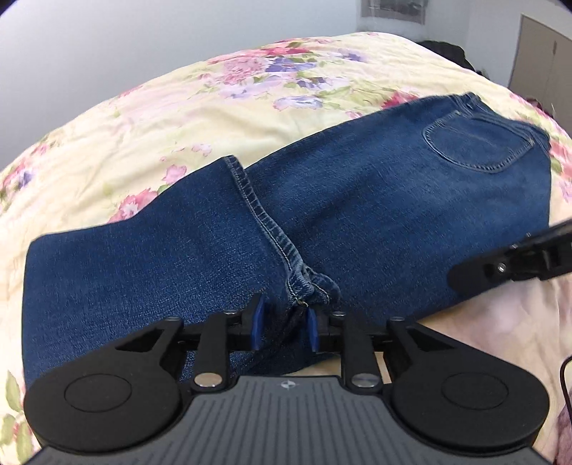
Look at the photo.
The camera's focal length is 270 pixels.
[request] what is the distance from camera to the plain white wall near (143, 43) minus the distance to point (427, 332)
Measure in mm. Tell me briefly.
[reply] I'd say 1058 mm.
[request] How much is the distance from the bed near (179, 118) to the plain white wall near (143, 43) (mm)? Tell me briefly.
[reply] It comes to 1463 mm.
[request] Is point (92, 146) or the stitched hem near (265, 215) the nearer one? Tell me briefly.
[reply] The stitched hem near (265, 215) is in front.
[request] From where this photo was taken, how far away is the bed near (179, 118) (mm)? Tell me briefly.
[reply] Close to 380 mm.
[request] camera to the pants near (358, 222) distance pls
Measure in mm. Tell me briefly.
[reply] Around 222 mm.
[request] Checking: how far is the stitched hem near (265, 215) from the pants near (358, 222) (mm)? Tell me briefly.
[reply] approx 79 mm
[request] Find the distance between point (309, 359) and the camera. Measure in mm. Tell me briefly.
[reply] It's 152 mm away.
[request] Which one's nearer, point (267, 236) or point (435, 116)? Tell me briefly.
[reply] Point (267, 236) sits closer.
